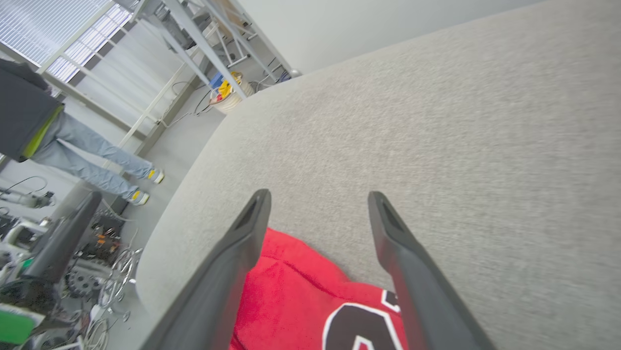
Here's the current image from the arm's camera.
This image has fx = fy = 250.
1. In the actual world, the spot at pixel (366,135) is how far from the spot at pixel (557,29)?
18.5 cm
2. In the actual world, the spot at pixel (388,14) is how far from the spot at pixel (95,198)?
59.9 cm
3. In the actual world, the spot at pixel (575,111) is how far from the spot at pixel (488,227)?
9.9 cm
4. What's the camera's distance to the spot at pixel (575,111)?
15.6 cm
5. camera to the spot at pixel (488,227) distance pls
15.3 cm
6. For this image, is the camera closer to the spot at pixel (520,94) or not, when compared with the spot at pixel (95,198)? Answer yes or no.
yes
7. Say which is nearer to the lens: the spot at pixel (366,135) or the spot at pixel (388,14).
the spot at pixel (366,135)
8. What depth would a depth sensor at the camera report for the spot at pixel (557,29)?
19.9 cm
